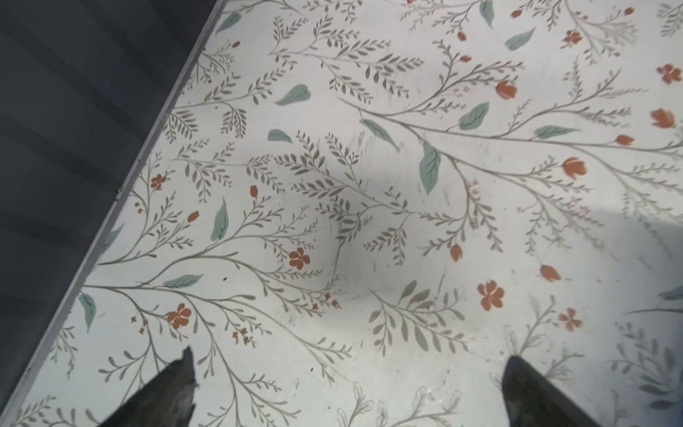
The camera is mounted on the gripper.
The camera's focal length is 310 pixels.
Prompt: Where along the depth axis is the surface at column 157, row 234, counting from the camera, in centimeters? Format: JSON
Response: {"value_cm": 24.7}

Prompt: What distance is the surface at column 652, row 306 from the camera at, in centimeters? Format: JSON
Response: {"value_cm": 18.7}

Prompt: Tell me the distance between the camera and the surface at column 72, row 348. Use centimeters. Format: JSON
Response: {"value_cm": 22.8}

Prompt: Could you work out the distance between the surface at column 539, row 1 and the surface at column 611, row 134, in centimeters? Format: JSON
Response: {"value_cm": 13.0}

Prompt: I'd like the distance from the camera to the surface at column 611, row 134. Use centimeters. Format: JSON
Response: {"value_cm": 22.1}

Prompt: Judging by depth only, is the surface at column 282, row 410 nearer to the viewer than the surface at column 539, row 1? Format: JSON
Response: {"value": true}

